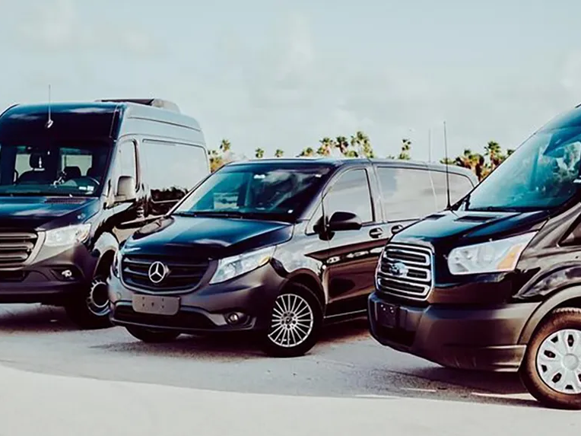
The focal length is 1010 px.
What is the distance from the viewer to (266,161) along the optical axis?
10.7 meters

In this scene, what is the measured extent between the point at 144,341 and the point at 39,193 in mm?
2398

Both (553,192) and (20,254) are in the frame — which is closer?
(553,192)

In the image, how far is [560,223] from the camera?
7.19 meters

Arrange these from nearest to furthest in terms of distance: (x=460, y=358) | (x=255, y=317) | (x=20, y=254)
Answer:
(x=460, y=358) → (x=255, y=317) → (x=20, y=254)

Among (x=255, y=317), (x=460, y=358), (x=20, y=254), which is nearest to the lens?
(x=460, y=358)

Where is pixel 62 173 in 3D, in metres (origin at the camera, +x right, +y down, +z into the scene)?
(-2.64, -0.52, 11.75)

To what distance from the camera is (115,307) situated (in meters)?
9.55

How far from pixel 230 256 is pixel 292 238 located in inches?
27.8

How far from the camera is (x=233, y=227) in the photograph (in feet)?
31.2

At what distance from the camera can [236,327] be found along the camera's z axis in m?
8.98

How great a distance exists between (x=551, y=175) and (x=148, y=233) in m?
3.93

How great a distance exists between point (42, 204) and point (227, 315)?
10.7 feet

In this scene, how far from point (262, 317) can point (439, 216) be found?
6.32ft

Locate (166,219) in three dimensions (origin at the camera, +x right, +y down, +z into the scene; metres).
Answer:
(-1.25, 0.02, 10.26)

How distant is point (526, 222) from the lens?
722 cm

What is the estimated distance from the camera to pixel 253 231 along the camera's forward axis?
30.7 ft

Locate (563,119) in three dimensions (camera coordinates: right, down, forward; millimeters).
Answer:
(2270, -821, 8405)

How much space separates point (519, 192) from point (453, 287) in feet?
3.88

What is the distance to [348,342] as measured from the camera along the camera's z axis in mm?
10492

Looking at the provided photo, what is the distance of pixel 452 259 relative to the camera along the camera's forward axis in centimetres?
732

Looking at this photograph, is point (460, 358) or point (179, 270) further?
point (179, 270)
